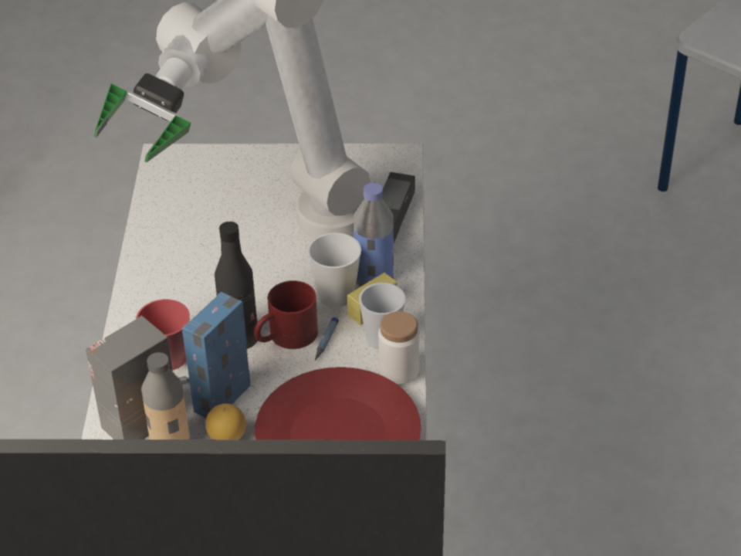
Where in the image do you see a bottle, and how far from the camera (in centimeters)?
(373, 235), 241.4 centimeters

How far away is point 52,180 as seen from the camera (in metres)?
4.026

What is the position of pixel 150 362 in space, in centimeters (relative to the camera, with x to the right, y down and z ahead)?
(-31.0, 11.9, 212.5)

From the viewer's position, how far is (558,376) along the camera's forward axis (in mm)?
3466

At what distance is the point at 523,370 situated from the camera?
348.2 centimetres

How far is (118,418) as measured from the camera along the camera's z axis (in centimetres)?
220.0

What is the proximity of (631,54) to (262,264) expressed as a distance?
7.195 feet

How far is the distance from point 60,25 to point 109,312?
2324mm

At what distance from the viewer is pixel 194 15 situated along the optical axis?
2.376 m

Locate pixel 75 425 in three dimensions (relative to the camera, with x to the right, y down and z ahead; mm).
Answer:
(-659, 328, 3376)

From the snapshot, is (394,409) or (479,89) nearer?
(394,409)

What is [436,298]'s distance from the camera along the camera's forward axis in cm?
366.5

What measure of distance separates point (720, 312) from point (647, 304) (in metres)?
0.172

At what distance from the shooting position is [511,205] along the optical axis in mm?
3921

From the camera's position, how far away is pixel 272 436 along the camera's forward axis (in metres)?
2.246

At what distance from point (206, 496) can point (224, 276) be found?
26.18 inches

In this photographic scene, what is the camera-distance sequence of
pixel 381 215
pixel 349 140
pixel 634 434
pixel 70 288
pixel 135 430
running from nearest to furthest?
pixel 135 430 < pixel 381 215 < pixel 634 434 < pixel 70 288 < pixel 349 140

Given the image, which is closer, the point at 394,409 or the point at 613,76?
the point at 394,409
